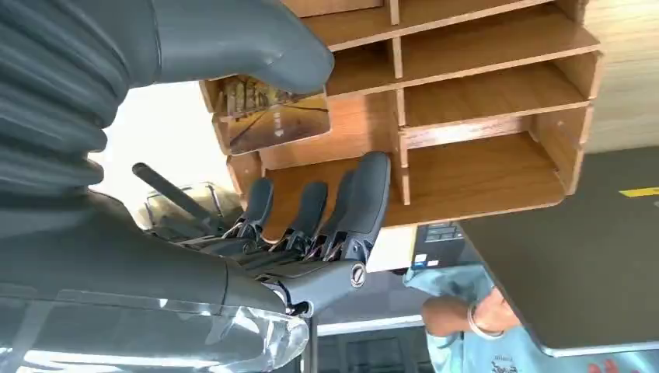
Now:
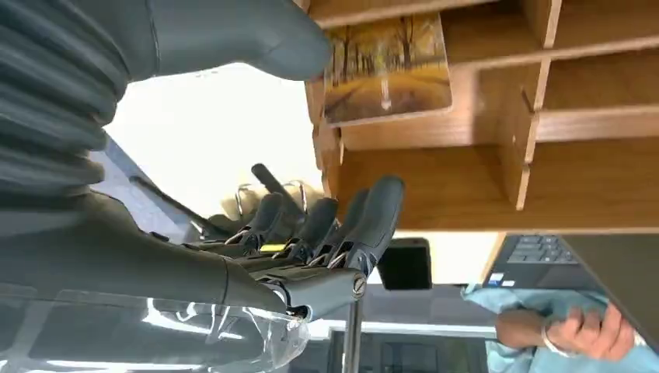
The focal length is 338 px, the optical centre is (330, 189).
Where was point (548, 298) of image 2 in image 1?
[473, 275]
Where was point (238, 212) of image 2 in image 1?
[150, 221]
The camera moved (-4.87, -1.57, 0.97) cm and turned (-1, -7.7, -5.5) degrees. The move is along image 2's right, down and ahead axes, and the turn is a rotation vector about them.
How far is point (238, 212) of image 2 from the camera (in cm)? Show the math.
Match in image 1: (150, 221)
Lens distortion: small
Without the rotation = (150, 221) rotated by (1, 7.7, 5.5) degrees = (203, 199)
Parallax in x = 203 − 238 = -35 px
Pixels from centre = 203 − 330 = -127 px
Depth = (focal length × move right − pixels from centre × move ahead) ÷ parallax = (338 × (-4.87) − (-127) × 0.97) ÷ (-35) = (-1646.06 − (-123.19)) ÷ (-35) = -1522.87 ÷ (-35) = 43.5 cm
